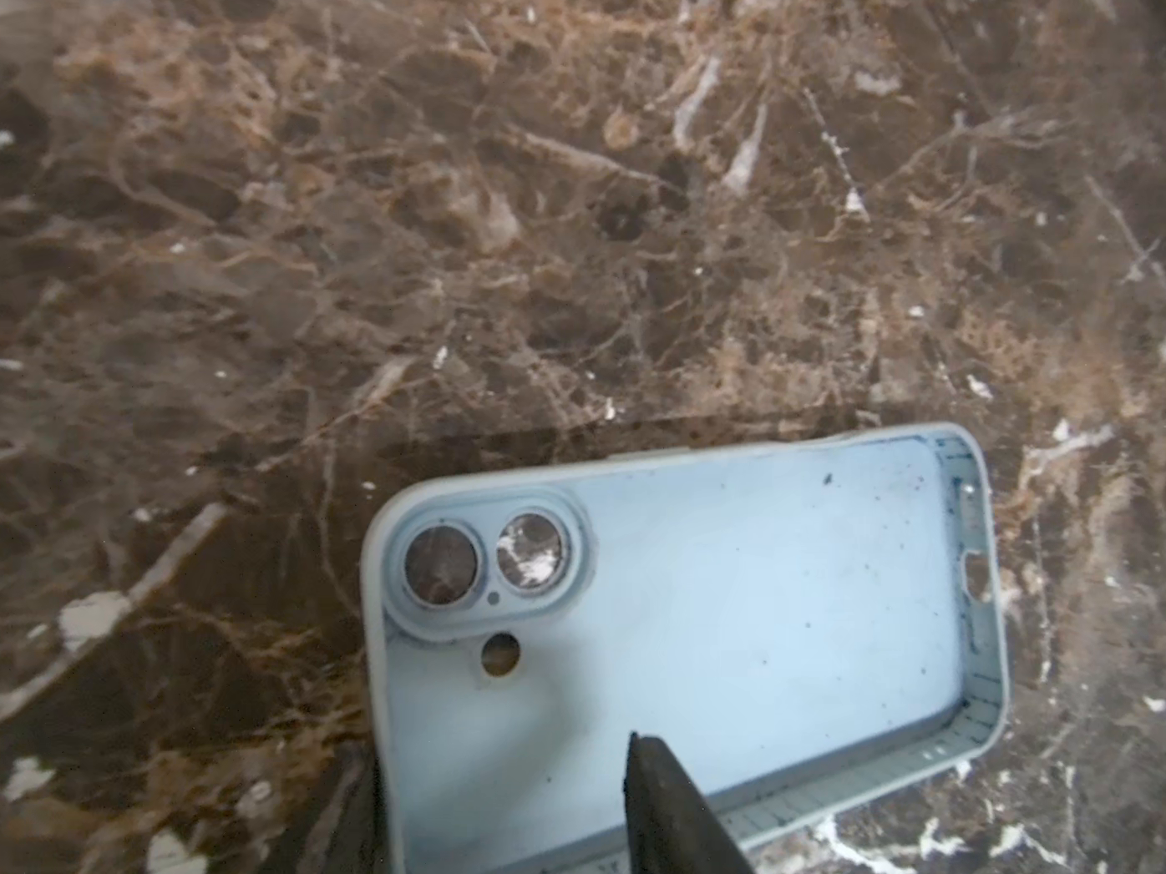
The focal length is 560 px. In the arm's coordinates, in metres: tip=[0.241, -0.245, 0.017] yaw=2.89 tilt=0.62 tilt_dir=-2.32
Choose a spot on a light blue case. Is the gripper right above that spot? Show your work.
Light blue case: at (754, 614)
Spot straight below the gripper: (475, 753)
Error right in the image: about 0.063 m
Error up in the image: about 0.020 m
Image right, in the arm's axes = (cos(yaw), sin(yaw)) = (cos(2.89), sin(2.89)) = (-0.969, 0.249)
Image up, in the arm's axes = (-sin(yaw), cos(yaw)) = (-0.249, -0.969)
Move = error right * image right + error up * image up = 0.063 * (-0.969, 0.249) + 0.020 * (-0.249, -0.969) = (-0.066, -0.004) m
Goal = tip + move = (0.241, -0.245) + (-0.066, -0.004) = (0.175, -0.249) m
Length of the move = sqrt((-0.066)^2 + (-0.004)^2) = 0.066 m
Lined up (within 0.02 m)? 0.066 >= 0.02, so no
